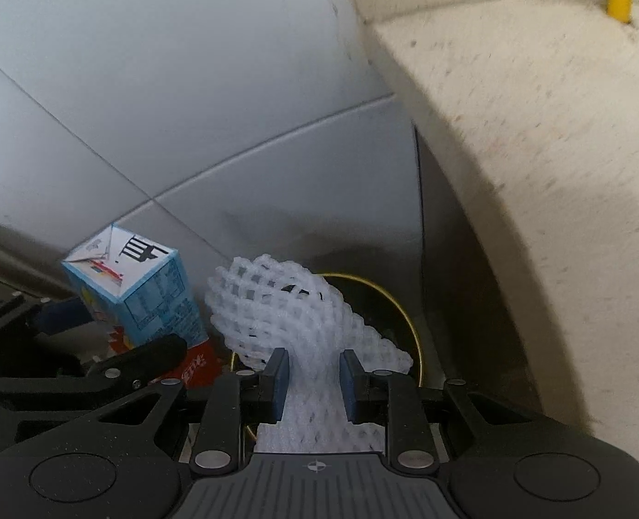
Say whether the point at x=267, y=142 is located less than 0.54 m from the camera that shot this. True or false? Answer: true
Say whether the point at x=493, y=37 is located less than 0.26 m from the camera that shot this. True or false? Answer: true
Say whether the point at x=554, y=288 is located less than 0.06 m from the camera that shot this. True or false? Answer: false
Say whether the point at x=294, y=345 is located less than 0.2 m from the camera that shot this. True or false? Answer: true
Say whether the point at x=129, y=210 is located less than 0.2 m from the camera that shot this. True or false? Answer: false
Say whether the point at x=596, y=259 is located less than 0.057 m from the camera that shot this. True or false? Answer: false
